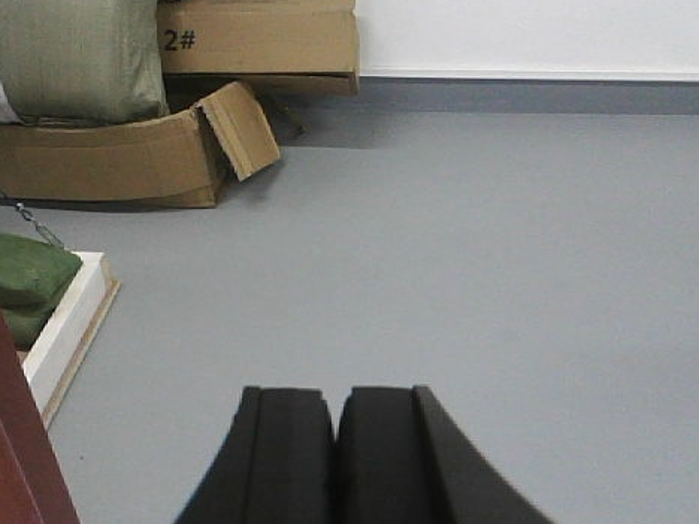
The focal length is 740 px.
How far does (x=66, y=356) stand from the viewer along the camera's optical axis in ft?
4.495

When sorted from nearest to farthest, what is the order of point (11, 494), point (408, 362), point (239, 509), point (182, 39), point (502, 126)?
point (239, 509) < point (11, 494) < point (408, 362) < point (182, 39) < point (502, 126)

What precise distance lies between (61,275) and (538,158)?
1.255 metres

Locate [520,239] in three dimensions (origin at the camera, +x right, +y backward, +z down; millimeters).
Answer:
(395, -1723, -52)

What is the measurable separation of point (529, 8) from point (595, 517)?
1.410 m

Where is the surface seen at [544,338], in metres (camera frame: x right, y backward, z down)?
(0.380, -1.462, 0.149)

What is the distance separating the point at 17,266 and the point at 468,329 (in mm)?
867

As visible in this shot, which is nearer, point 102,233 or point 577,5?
point 102,233

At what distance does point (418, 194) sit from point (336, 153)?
308 millimetres

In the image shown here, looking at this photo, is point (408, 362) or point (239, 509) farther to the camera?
point (408, 362)

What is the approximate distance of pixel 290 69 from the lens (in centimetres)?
184.5

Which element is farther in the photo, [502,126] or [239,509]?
[502,126]

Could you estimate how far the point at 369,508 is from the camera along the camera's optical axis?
9.8cm

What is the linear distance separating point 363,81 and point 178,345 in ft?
3.588

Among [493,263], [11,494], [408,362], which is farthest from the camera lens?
[493,263]

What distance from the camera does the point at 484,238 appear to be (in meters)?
1.724

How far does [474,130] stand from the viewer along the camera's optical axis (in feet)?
7.042

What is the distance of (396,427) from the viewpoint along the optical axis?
0.115 metres

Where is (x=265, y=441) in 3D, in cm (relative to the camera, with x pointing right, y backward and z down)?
(-1.2, -10.8, 2.6)

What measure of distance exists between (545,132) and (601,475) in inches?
46.43

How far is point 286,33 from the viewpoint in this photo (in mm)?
1842

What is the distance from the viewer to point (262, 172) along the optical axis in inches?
77.82

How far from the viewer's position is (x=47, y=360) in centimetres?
130.5
